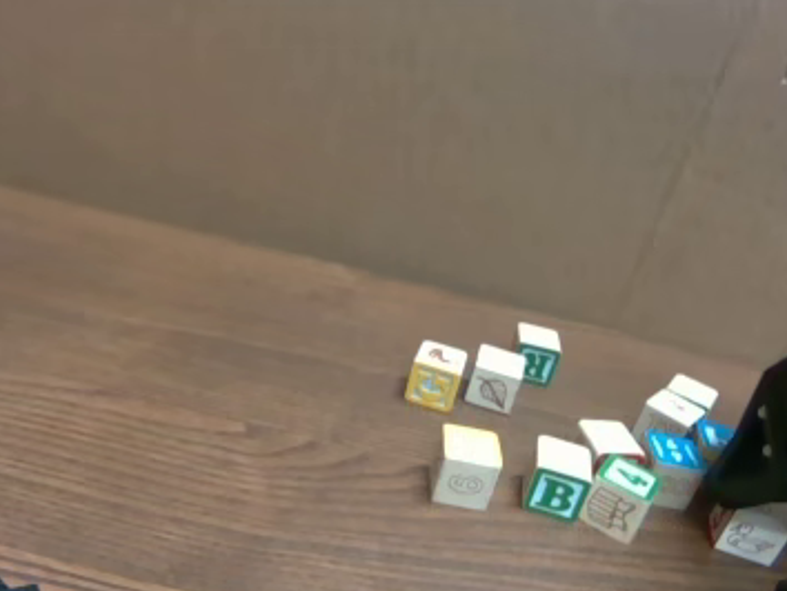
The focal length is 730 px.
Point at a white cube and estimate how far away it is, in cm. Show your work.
Position in the image: (494, 383)
Edge pixels: (486, 408), (504, 351)
Size in the image = √((504 - 486)² + (408 - 351)²) = 60 px
Physical size ≈ 3.9 cm
Depth = focal length × physical size / size in the image = 730 × 3.9 / 60 = 47.5 cm
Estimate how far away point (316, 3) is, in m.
0.556
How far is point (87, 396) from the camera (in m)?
0.399
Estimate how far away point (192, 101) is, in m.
0.611
